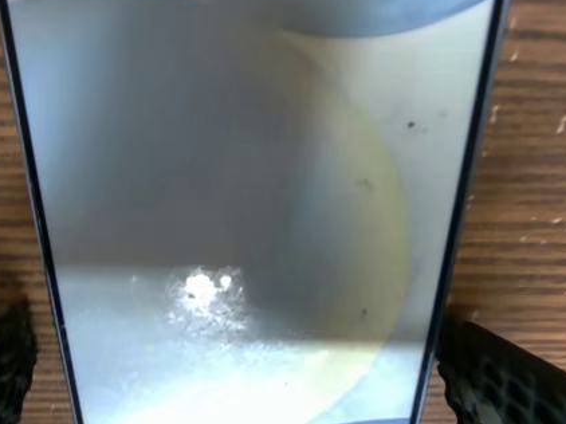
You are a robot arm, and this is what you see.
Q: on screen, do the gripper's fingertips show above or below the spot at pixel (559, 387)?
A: above
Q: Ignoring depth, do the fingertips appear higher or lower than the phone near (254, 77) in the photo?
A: lower
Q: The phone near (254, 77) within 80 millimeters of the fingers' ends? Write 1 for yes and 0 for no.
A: 1
